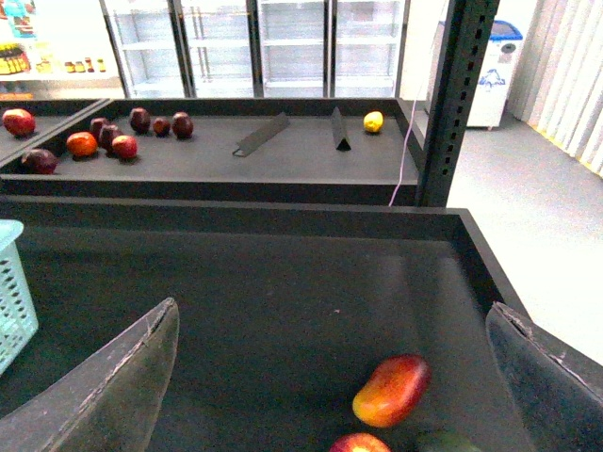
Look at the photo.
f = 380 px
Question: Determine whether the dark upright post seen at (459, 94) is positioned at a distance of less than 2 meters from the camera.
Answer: yes

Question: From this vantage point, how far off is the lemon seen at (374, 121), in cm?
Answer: 131 centimeters

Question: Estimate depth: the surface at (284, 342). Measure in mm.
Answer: 585 millimeters

